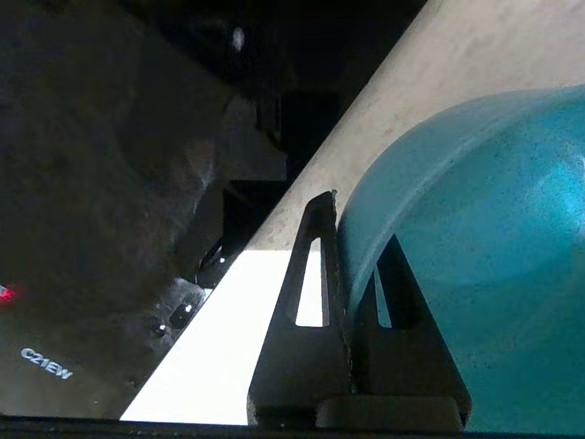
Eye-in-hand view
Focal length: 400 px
Q1. Depth of the spot at (19,225) from the viewer (cm)? A rough figure will do.
A1. roughly 16 cm

Q2. What's farther from the viewpoint: the spot at (15,385) or the spot at (64,67)?
A2. the spot at (15,385)

Q3. The blue bowl seen at (519,244) is how far from the camera (cm)? A rough figure will do.
A3. roughly 16 cm

Q4. Compute the norm of the vector from the blue bowl seen at (519,244) to the spot at (19,225). [cm] A rough figure will do.
A4. roughly 20 cm

Q5. How far does the camera sit from the spot at (144,191) (cm)? A rough figure will do.
A5. roughly 16 cm

Q6. Give an estimate of the distance between the spot at (233,282) and the spot at (7,404). [cm] A rough figure will do.
A6. roughly 12 cm

